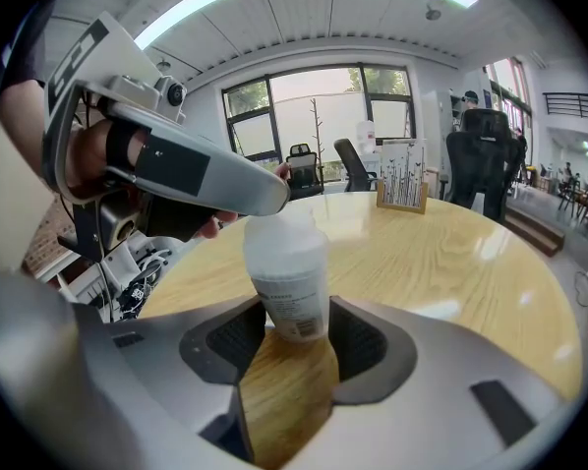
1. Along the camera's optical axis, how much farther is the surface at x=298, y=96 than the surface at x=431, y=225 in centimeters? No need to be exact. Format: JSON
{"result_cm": 181}
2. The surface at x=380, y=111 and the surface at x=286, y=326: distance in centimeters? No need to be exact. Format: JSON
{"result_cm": 333}
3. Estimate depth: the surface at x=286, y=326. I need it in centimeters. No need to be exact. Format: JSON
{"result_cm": 9}
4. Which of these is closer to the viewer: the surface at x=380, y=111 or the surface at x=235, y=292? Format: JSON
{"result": "surface at x=235, y=292"}
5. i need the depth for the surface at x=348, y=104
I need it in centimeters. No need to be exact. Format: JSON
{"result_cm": 198}
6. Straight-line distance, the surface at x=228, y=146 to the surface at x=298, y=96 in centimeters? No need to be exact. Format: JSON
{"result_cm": 159}
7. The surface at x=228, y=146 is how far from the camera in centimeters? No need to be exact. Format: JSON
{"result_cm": 244}
